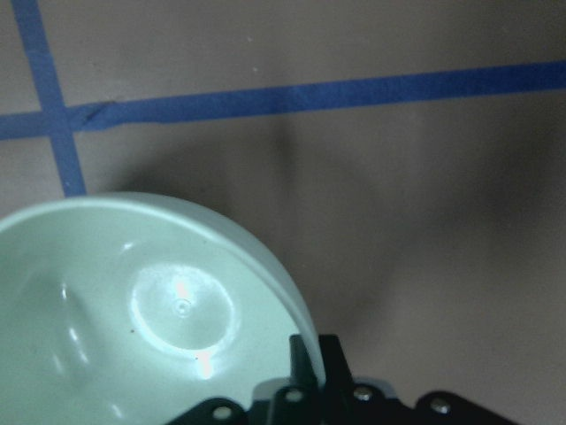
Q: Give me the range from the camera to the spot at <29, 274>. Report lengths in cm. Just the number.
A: 15.4
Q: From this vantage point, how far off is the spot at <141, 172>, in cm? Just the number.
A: 17.1
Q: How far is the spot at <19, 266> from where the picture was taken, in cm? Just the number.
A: 14.9
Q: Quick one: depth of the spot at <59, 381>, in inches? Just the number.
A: 6.6
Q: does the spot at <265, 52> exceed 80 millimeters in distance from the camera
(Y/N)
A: Y.
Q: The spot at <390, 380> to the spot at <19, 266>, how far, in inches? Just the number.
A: 6.6
